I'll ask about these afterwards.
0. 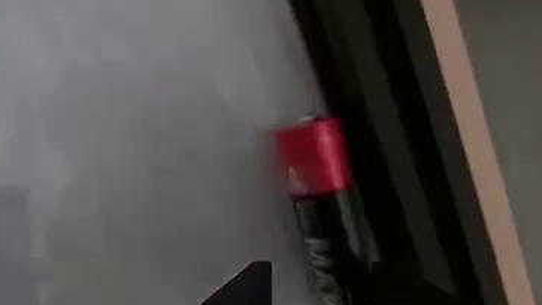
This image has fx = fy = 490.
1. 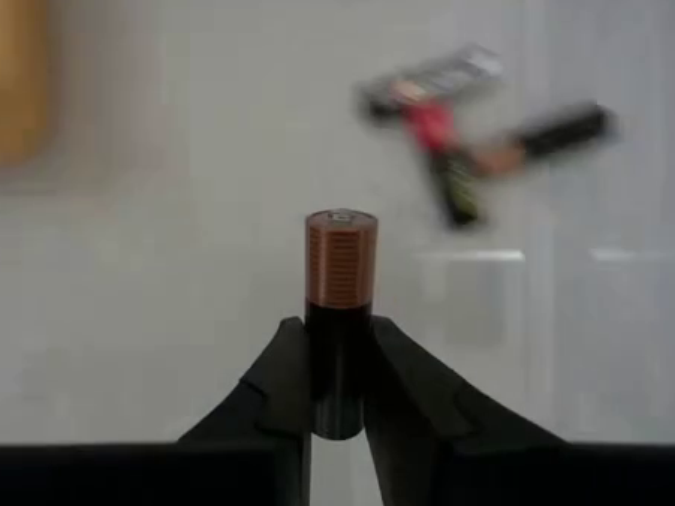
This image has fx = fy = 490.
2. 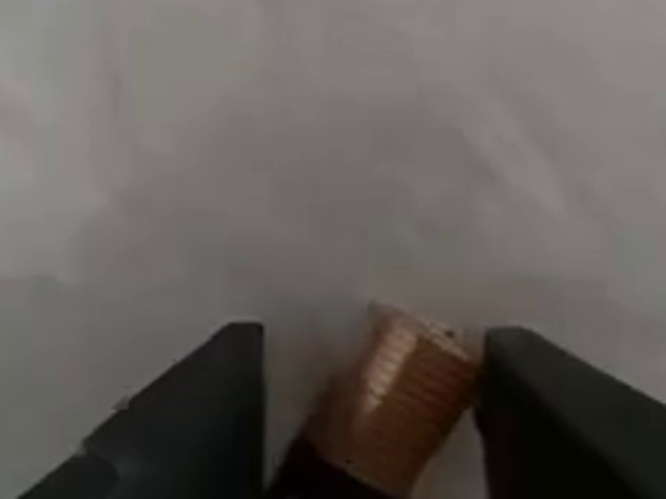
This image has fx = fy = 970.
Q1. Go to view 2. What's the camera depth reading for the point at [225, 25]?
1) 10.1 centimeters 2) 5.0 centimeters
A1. 1)

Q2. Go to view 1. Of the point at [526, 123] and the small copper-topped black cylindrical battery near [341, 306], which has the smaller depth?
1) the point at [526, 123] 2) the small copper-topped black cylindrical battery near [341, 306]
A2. 2)

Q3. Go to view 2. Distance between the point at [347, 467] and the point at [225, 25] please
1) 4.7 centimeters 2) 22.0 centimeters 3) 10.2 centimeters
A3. 1)

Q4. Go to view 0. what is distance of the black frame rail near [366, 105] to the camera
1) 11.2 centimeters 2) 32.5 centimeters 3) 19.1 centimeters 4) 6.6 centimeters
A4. 1)

